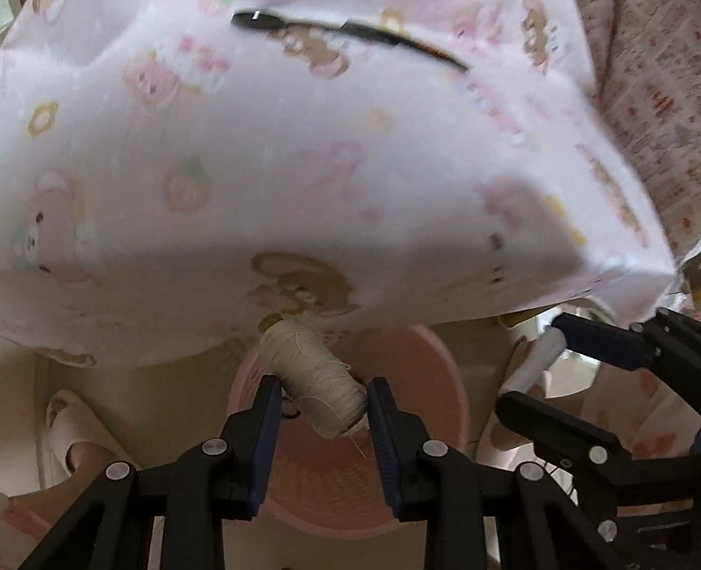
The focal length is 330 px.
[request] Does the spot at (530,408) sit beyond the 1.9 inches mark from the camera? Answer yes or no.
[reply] yes
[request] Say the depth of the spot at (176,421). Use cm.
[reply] 43.0 centimeters
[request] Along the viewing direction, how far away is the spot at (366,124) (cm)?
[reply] 14.7 centimeters
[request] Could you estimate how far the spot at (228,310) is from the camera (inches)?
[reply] 6.4 inches
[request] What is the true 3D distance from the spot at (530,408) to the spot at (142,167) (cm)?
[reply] 18.3 centimeters
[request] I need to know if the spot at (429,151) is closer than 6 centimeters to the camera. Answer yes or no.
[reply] no
